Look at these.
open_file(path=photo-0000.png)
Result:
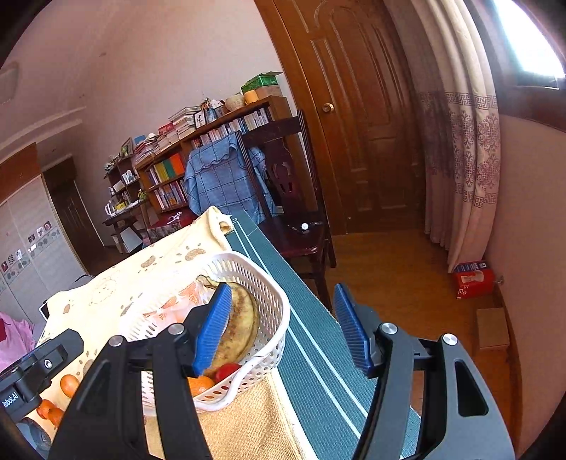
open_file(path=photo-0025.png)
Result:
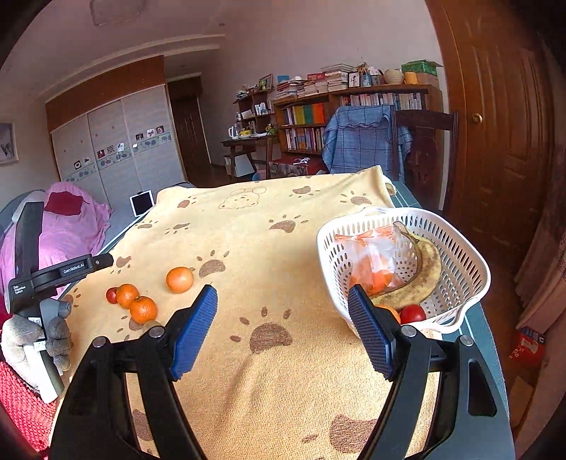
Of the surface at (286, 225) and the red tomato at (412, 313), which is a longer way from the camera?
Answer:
The surface at (286, 225)
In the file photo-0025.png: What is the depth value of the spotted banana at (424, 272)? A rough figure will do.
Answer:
20cm
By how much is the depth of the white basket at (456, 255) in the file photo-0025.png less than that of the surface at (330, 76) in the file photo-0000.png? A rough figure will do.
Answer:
90cm
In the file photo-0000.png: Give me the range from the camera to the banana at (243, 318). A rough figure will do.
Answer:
20cm
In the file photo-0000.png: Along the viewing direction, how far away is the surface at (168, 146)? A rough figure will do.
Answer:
153cm
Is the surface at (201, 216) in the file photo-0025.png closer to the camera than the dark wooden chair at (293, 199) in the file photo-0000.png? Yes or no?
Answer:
Yes
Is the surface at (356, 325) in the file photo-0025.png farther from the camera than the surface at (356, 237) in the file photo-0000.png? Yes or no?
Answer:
No
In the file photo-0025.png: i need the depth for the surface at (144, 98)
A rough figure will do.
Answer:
267cm
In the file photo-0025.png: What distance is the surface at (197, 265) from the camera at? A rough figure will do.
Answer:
33cm
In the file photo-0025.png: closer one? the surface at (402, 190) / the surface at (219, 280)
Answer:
The surface at (219, 280)
